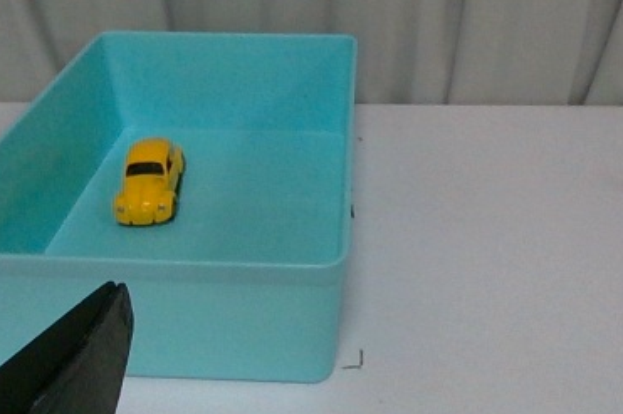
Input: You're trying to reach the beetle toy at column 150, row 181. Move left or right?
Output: Left, I think.
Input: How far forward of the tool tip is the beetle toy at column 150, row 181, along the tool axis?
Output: Around 36.2 cm to go.
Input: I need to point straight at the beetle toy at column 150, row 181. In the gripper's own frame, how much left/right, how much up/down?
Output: It's 14.8 cm to the left and 21.5 cm down in the gripper's frame.
